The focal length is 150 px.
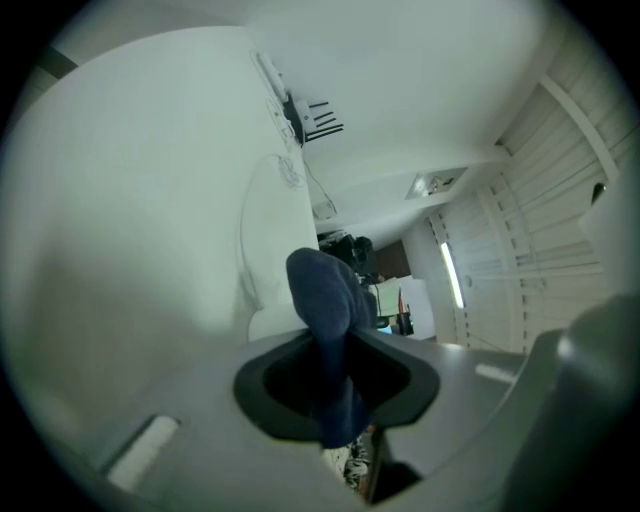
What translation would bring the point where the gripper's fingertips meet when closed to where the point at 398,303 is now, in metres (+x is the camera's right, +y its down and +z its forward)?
(0.628, 0.387, 1.132)

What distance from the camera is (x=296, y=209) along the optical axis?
0.40 metres

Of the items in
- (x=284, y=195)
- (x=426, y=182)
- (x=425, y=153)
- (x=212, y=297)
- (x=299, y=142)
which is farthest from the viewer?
(x=426, y=182)

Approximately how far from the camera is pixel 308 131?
21.91 inches

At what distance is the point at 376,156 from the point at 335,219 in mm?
799

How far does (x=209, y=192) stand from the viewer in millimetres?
126

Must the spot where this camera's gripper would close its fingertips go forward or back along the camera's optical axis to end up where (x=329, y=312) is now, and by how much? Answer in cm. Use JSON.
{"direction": "back", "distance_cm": 2.6}

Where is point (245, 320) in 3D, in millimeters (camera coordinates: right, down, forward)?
(-84, 69, 138)

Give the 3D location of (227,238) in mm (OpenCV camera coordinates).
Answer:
(-106, -17, 144)

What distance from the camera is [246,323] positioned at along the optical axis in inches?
5.41

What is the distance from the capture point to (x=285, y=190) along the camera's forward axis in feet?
1.13

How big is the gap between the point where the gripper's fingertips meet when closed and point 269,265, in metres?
0.14

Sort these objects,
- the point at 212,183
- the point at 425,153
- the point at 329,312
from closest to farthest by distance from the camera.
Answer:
the point at 329,312
the point at 212,183
the point at 425,153

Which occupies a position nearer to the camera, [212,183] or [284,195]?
[212,183]

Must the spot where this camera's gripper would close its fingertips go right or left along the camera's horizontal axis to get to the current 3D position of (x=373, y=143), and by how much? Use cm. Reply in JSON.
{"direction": "right", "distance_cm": 33.2}

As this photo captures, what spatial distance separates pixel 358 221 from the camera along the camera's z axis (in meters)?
1.91

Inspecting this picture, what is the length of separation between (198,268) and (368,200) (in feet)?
4.88

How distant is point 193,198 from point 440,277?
13.006 feet

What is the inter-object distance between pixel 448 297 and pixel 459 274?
61.9cm

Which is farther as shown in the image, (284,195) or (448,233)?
(448,233)

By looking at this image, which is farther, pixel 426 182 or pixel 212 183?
pixel 426 182

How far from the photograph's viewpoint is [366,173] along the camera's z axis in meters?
1.08

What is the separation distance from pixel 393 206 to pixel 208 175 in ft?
5.93

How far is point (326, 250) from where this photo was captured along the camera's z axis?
214.3 centimetres

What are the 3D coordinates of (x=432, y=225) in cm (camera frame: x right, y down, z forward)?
(231.0, -63.4, 290.2)

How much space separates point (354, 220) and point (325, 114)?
129.6cm

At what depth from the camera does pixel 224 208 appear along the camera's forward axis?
0.15 meters
